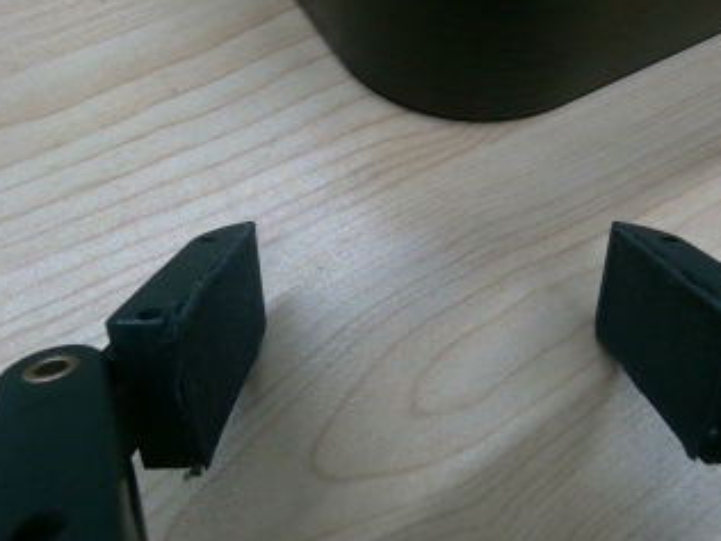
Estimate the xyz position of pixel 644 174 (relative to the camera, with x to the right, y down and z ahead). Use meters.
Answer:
(0.069, -0.023, 0.115)

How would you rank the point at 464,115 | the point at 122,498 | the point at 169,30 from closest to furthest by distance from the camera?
the point at 122,498 → the point at 464,115 → the point at 169,30

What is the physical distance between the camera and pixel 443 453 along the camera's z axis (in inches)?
3.60

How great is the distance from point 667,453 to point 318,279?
7.7 centimetres

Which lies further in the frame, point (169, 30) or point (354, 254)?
point (169, 30)

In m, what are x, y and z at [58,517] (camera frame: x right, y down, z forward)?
(-0.026, 0.021, 0.045)

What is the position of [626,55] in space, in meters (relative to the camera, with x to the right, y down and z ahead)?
(0.067, -0.054, 0.118)

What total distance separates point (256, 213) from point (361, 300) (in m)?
0.033

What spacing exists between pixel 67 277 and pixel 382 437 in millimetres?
76

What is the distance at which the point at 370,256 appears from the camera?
0.360 ft

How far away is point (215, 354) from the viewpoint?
0.242 feet

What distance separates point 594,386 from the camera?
0.095 meters

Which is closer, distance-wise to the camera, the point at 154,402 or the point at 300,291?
the point at 154,402

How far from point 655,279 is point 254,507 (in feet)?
0.257

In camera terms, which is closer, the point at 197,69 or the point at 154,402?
the point at 154,402

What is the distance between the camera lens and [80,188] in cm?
12.2

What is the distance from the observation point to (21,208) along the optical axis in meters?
0.120

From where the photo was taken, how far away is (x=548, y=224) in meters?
0.111

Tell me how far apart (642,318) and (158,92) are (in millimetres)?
126

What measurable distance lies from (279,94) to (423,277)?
6.4cm

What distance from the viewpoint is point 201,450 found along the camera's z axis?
2.64 inches

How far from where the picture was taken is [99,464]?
0.163 feet

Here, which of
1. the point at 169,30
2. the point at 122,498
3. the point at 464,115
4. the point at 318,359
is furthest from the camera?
the point at 169,30
